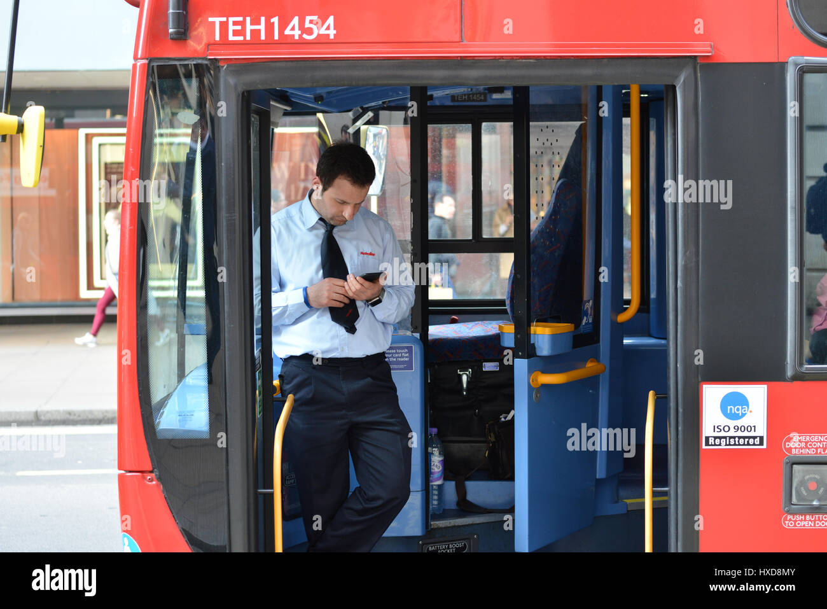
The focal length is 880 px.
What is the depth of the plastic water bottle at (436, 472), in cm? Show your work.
Edge pixels: (436, 427), (435, 515)
Actual span ≈ 39.1 cm
Span in pixels = √((436 - 435)² + (515 - 427)²) = 88 px
Depth = focal length × actual span / span in pixels = 880 × 39.1 / 88 = 391.0 cm
